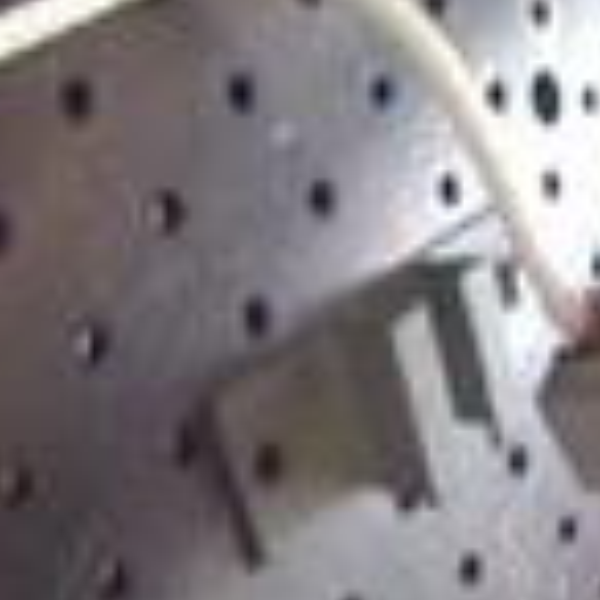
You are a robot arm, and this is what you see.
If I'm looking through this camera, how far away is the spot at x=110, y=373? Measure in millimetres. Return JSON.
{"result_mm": 161}
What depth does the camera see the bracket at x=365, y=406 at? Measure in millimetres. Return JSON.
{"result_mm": 179}
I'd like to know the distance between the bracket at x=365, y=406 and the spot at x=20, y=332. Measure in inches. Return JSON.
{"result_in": 2.8}
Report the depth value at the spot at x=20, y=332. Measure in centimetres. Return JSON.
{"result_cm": 15.3}
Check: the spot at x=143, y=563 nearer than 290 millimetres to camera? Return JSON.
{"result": true}
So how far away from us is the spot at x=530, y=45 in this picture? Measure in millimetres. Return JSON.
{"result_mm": 213}
